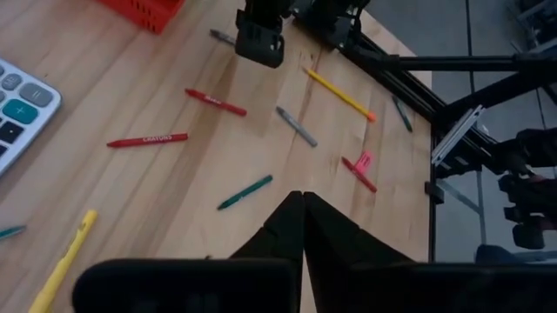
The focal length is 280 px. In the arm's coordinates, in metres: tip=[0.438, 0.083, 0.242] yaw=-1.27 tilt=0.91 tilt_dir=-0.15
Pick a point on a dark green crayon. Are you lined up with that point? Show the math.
Dark green crayon: at (265, 181)
Spot straight below the gripper: (180, 262)
Offset right in the image ~ 0.098 m
Offset up in the image ~ 0.109 m
Image right, in the arm's axes = (cos(yaw), sin(yaw)) = (cos(-1.27), sin(-1.27)) = (0.296, -0.955)
Image up, in the arm's axes = (-sin(yaw), cos(yaw)) = (0.955, 0.296)
Move = offset right * image right + offset up * image up = 0.098 * (0.296, -0.955) + 0.109 * (0.955, 0.296) = (0.133, -0.061) m
New position = tip + move = (0.438, 0.083) + (0.133, -0.061) = (0.571, 0.022) m
Distance to move = sqrt(0.133**2 + (-0.061)**2) = 0.146 m
Lined up (within 0.02 m)? 0.146 >= 0.02, so no
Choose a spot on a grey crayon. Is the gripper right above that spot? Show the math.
Grey crayon: at (287, 116)
Spot straight below the gripper: (180, 262)
Offset right in the image ~ 0.130 m
Offset up in the image ~ 0.219 m
Image right, in the arm's axes = (cos(yaw), sin(yaw)) = (cos(-1.27), sin(-1.27)) = (0.296, -0.955)
Image up, in the arm's axes = (-sin(yaw), cos(yaw)) = (0.955, 0.296)
Move = offset right * image right + offset up * image up = 0.130 * (0.296, -0.955) + 0.219 * (0.955, 0.296) = (0.248, -0.059) m
New position = tip + move = (0.438, 0.083) + (0.248, -0.059) = (0.686, 0.024) m
Distance to move = sqrt(0.248**2 + (-0.059)**2) = 0.255 m
Lined up (within 0.02 m)? 0.255 >= 0.02, so no
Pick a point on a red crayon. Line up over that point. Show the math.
Red crayon: at (197, 95)
Spot straight below the gripper: (180, 262)
Offset right in the image ~ -0.011 m (as if seen from straight overhead; perspective puts the point's pixel right of the landing spot)
Offset up in the image ~ 0.209 m
Image right, in the arm's axes = (cos(yaw), sin(yaw)) = (cos(-1.27), sin(-1.27)) = (0.296, -0.955)
Image up, in the arm's axes = (-sin(yaw), cos(yaw)) = (0.955, 0.296)
Move = offset right * image right + offset up * image up = -0.011 * (0.296, -0.955) + 0.209 * (0.955, 0.296) = (0.196, 0.072) m
New position = tip + move = (0.438, 0.083) + (0.196, 0.072) = (0.634, 0.155) m
Distance to move = sqrt(0.196**2 + 0.072**2) = 0.209 m
Already lined up (within 0.02 m)? 0.209 >= 0.02, so no
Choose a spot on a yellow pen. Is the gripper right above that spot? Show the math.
Yellow pen: at (47, 294)
Spot straight below the gripper: (180, 262)
Offset right in the image ~ -0.108 m
Offset up in the image ~ -0.031 m
Image right, in the arm's axes = (cos(yaw), sin(yaw)) = (cos(-1.27), sin(-1.27)) = (0.296, -0.955)
Image up, in the arm's axes = (-sin(yaw), cos(yaw)) = (0.955, 0.296)
Move = offset right * image right + offset up * image up = -0.108 * (0.296, -0.955) + (-0.031) * (0.955, 0.296) = (-0.062, 0.094) m
New position = tip + move = (0.438, 0.083) + (-0.062, 0.094) = (0.376, 0.177) m
Distance to move = sqrt((-0.062)**2 + 0.094**2) = 0.113 m
Lined up (within 0.02 m)? 0.113 >= 0.02, so no
